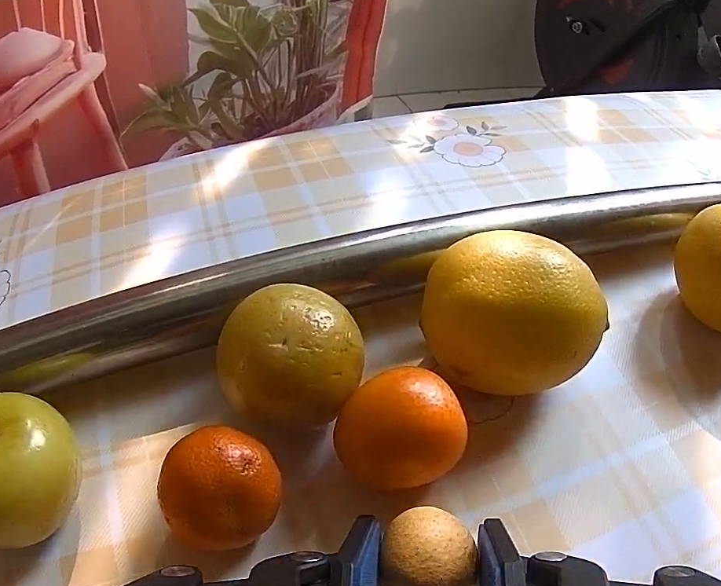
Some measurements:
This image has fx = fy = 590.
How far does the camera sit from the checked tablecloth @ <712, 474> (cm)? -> Estimated at 17.5 cm.
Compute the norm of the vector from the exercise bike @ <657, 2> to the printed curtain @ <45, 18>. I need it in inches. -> Close to 36.8 in.
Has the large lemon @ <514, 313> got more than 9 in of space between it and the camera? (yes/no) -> No.
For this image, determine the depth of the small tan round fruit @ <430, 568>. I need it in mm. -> Around 128 mm.
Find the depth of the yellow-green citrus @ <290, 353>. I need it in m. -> Close to 0.163 m.
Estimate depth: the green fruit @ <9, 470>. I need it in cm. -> Around 13.6 cm.
